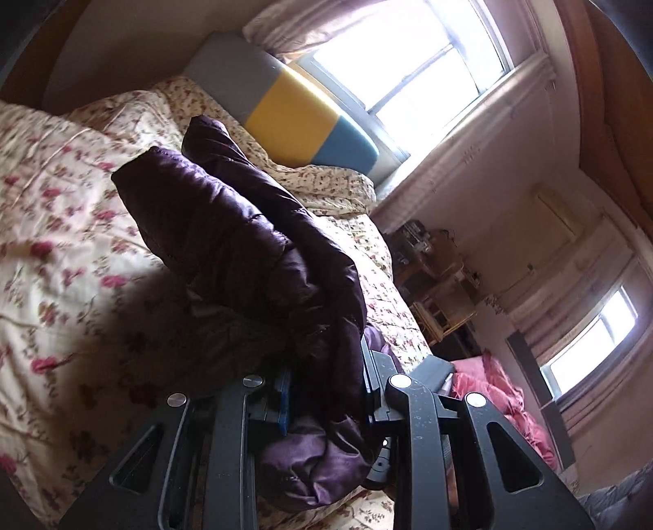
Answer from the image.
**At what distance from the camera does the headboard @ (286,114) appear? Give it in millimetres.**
938 millimetres

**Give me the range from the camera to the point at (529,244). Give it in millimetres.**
2260 millimetres

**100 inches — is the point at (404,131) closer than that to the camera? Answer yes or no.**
yes

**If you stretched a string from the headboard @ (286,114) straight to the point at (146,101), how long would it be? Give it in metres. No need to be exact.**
0.62 metres

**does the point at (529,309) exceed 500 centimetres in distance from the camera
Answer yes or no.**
no

